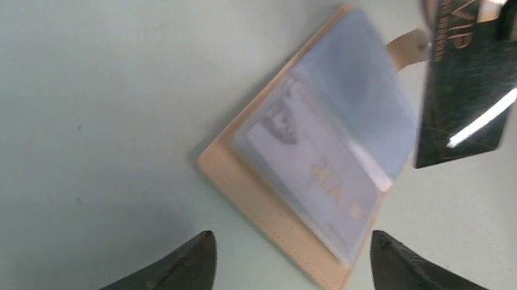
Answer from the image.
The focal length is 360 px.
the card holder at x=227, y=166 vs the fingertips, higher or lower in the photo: higher
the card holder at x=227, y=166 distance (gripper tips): 0.049 m
